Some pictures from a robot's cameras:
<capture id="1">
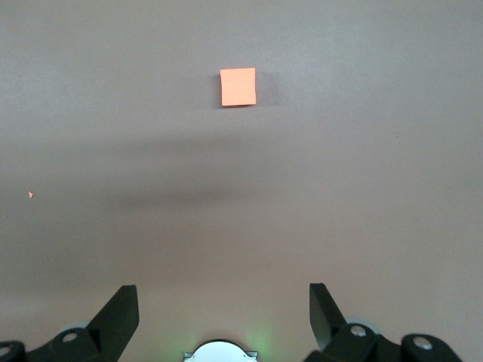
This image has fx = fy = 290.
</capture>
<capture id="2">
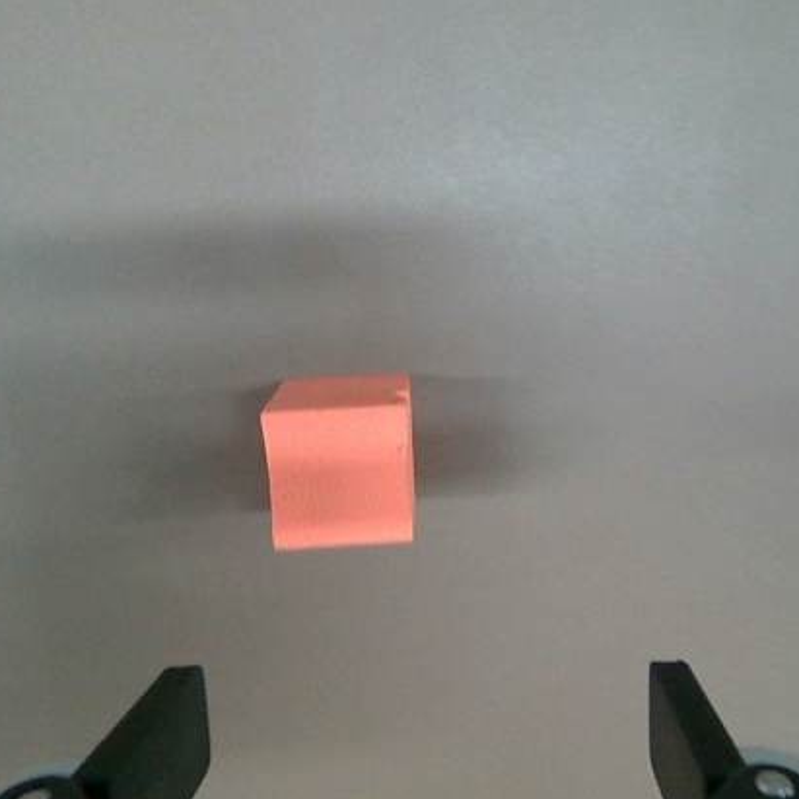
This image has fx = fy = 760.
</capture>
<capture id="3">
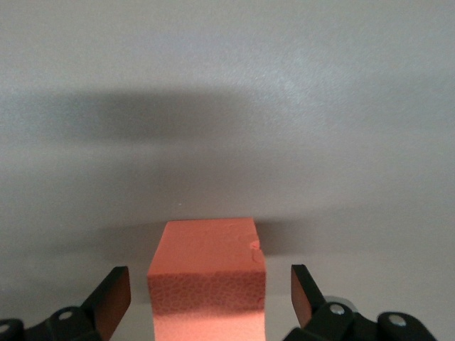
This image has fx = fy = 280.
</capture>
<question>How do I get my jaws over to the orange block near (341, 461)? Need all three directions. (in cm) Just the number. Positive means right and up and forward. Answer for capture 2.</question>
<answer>-4.4, 2.0, 14.4</answer>
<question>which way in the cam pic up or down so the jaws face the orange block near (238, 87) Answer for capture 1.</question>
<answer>up</answer>
